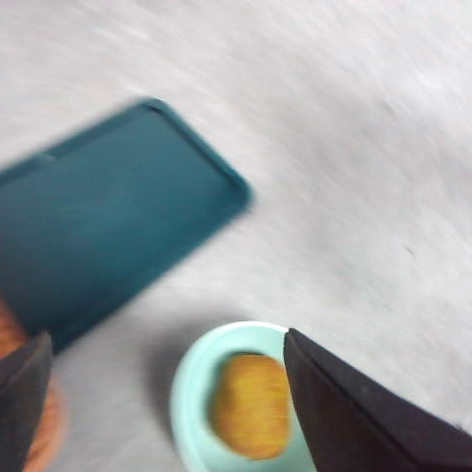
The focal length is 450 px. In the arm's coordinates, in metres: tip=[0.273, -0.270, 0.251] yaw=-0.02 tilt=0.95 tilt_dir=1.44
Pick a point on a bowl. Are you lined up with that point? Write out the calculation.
Bowl: pixel (203, 451)
Going straight down, the gripper lands at: (122, 459)
Gap right in the image ~ 0.058 m
Gap up in the image ~ 0.006 m
Image right, in the arm's axes = (cos(yaw), sin(yaw)) = (cos(-0.02), sin(-0.02)) = (1.000, -0.020)
Image up, in the arm's axes = (-sin(yaw), cos(yaw)) = (0.020, 1.000)
Move = gap right * image right + gap up * image up = 0.058 * (1.000, -0.020) + 0.006 * (0.020, 1.000) = (0.058, 0.005) m
New position = tip + move = (0.273, -0.270) + (0.058, 0.005) = (0.331, -0.265) m
Distance to move = sqrt(0.058**2 + 0.005**2) = 0.058 m
Lined up (within 0.02 m)? 0.058 >= 0.02, so no
